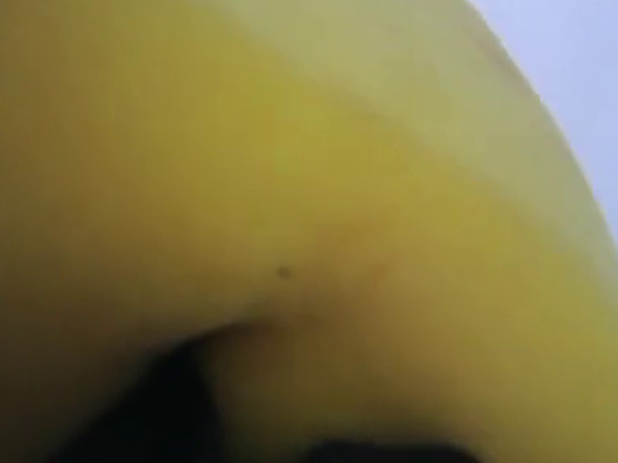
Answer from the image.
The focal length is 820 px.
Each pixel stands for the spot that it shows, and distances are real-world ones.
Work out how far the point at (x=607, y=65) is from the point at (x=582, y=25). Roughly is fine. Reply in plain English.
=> I'd say 9 mm.
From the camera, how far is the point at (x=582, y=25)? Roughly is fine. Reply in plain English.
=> Somewhere near 140 mm.
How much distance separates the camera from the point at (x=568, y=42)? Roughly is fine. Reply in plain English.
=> It's 141 mm away.
